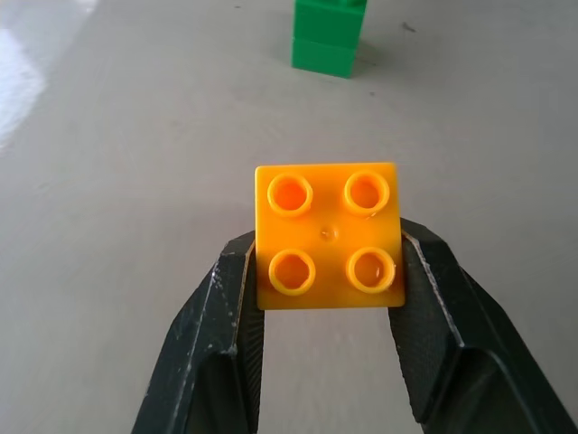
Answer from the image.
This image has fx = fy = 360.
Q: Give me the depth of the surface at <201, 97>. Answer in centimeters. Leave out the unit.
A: 18.3
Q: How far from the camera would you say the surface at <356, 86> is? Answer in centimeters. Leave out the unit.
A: 18.4
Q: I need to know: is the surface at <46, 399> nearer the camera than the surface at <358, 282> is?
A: No.
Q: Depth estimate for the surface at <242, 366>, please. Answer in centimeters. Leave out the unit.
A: 6.2
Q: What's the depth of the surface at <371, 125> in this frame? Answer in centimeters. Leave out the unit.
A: 17.5
